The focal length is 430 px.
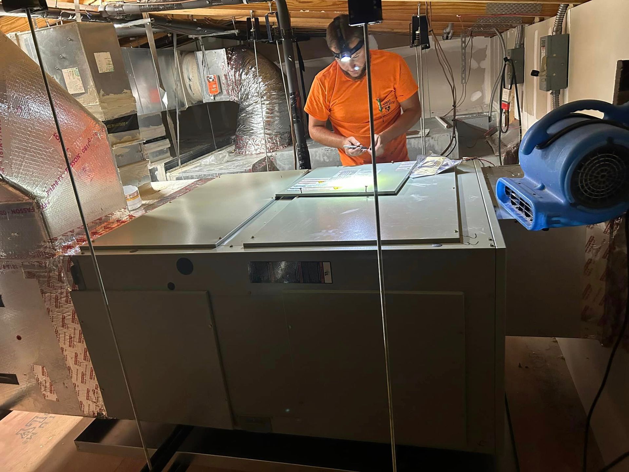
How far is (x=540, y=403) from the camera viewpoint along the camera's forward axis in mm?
1418

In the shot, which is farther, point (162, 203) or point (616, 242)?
point (162, 203)

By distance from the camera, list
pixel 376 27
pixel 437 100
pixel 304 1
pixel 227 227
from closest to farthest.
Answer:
pixel 227 227 < pixel 304 1 < pixel 376 27 < pixel 437 100

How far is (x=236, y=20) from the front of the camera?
10.7ft

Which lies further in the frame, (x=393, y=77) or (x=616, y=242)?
(x=393, y=77)

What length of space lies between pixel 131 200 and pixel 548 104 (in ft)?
7.56

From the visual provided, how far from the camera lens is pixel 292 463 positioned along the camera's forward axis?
104 cm

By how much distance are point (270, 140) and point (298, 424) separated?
2849mm

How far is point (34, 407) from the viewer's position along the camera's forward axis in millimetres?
1313

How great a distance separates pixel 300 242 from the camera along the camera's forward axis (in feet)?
2.93

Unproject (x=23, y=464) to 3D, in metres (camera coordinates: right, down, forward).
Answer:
(-0.97, 0.77, 1.44)

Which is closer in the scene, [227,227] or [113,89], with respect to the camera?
[227,227]

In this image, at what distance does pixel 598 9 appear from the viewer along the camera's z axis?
165 centimetres

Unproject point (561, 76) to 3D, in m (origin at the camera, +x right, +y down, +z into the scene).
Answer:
(1.23, -0.79, 2.14)

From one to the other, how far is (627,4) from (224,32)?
2444mm

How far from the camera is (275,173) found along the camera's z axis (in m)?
1.69

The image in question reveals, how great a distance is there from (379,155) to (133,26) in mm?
1667

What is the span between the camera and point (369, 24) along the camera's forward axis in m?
0.63

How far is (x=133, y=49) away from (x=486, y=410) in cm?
270

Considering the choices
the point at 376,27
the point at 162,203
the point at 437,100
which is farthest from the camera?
the point at 437,100

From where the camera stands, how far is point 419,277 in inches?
32.7

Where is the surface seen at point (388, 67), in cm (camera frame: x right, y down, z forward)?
(28, -65, 166)

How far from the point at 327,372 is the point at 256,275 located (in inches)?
10.5
